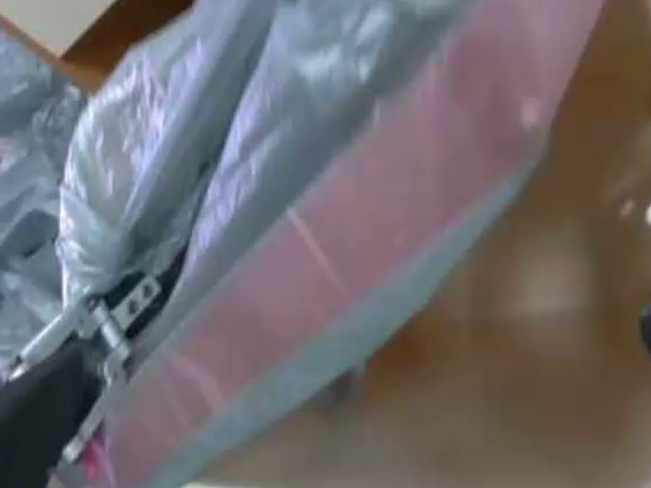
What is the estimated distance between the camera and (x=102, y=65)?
0.59 metres

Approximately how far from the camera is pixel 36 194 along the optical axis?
0.84 metres

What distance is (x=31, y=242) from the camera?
858 mm

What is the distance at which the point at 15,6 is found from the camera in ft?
1.65

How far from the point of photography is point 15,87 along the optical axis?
91.2 cm

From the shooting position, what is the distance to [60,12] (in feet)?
1.68

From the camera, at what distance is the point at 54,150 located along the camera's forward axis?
2.889 feet
